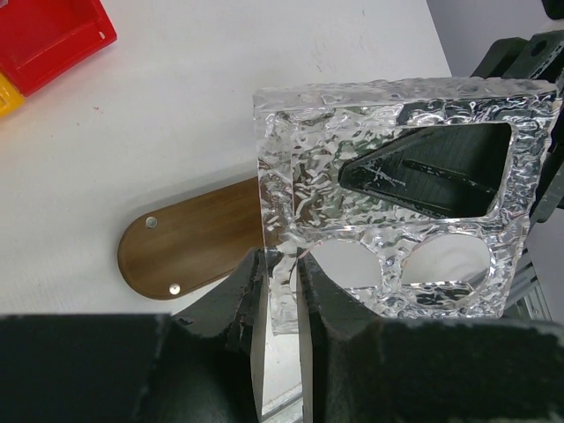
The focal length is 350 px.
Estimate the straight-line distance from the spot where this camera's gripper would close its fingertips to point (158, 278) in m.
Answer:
0.27

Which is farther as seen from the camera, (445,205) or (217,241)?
(217,241)

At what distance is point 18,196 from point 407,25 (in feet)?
2.15

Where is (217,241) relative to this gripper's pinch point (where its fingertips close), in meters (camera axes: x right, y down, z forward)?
(-0.077, 0.014, 0.259)

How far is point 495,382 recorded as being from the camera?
0.03 meters

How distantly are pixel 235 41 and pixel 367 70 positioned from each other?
0.736ft

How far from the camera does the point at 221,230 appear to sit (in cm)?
41.2

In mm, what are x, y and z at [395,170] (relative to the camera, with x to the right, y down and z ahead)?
(44, -17, 135)

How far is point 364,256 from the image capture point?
0.14 m

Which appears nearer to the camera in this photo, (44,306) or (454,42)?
(44,306)

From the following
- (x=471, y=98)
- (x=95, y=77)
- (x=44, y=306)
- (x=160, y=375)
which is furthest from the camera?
(x=95, y=77)

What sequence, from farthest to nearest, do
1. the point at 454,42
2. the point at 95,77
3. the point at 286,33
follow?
the point at 454,42 > the point at 286,33 > the point at 95,77

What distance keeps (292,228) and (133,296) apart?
0.32m

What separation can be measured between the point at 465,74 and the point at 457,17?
0.353 feet

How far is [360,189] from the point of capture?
0.13 metres

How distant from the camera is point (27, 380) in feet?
0.10

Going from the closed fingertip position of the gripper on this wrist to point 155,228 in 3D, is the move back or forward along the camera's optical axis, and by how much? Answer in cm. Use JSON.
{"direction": "forward", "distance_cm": 23.3}

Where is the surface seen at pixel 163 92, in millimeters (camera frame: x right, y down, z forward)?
(-149, -153, 431)

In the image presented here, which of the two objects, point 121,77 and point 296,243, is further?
point 121,77

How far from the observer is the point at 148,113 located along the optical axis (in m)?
0.42

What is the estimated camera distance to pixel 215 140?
45.0 cm

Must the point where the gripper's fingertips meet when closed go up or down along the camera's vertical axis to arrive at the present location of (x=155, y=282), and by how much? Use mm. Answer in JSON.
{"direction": "down", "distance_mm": 56}

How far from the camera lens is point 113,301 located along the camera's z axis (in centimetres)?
38.0

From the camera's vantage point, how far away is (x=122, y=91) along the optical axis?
0.41 meters

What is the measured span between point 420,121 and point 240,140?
1.186 feet

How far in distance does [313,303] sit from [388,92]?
0.08 m

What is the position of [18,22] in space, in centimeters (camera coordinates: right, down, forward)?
(-28.4, -20.7, 36.9)
